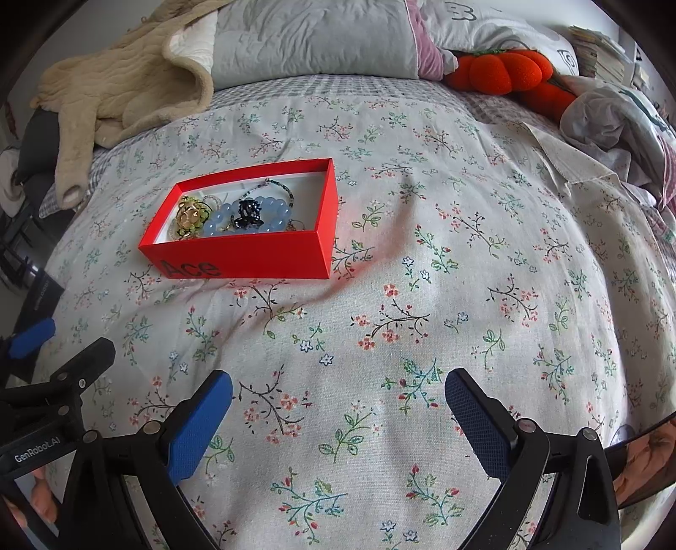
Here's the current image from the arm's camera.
Q1. I'd like the distance from the camera to the red box near <249, 256>.
A1. The camera is 19.0cm from the red box near <249, 256>.

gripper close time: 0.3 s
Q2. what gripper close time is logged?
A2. The logged gripper close time is 0.3 s.

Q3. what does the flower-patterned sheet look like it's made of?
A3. It looks like woven fabric, probably cotton or similar.

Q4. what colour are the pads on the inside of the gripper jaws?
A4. Blue

Q5. Which is closer to where the photo was taken from, the spot at pixel <404, 460> or the spot near <249, 210>?
A5. The nearer one is the spot at pixel <404, 460>.

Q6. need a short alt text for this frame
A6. Open box of beaded jewellery on a floral bedsheet

